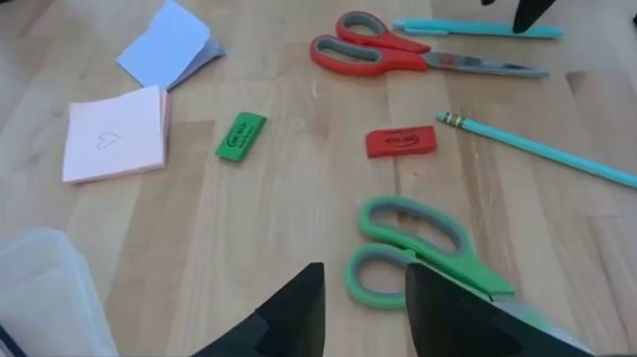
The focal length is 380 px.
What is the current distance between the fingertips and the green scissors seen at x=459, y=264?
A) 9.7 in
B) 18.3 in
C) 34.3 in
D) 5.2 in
D) 5.2 in
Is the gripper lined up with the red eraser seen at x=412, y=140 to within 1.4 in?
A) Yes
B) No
B) No
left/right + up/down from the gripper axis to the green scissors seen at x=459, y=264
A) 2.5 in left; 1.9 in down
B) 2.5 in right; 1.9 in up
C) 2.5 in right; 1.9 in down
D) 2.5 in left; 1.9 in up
C) 2.5 in right; 1.9 in down
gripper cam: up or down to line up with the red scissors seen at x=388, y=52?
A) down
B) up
B) up
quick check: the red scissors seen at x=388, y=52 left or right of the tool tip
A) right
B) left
A) right
